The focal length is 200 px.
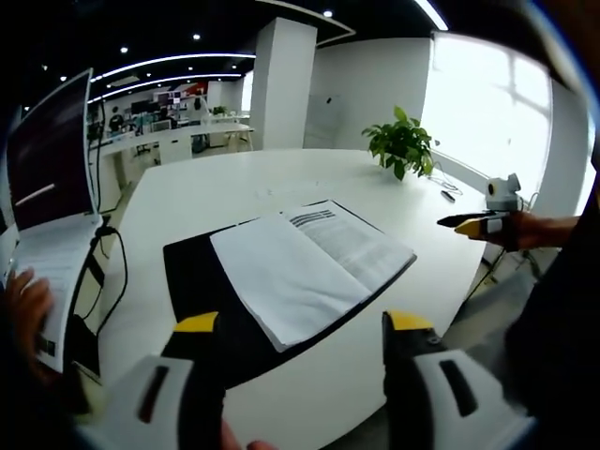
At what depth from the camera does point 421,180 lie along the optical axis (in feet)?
3.454

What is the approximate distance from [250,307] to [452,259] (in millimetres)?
515

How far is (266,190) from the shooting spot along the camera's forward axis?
632mm

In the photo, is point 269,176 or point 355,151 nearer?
point 269,176

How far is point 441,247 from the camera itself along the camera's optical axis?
18.36 inches

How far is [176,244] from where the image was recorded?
367 mm

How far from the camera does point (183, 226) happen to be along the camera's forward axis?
42.2 cm

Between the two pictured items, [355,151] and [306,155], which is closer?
[306,155]

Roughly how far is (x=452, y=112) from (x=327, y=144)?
2.225 metres

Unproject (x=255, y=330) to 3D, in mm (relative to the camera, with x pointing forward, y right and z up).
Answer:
(246, -66, -149)

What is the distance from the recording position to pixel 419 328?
0.079 metres

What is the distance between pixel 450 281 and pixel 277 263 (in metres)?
0.396

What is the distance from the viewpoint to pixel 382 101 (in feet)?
7.429

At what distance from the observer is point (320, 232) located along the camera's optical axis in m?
0.450

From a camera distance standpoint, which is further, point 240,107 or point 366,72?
point 240,107

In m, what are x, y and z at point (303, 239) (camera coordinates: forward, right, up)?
(0.423, 0.002, -0.031)

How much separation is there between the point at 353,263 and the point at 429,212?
1.664 ft

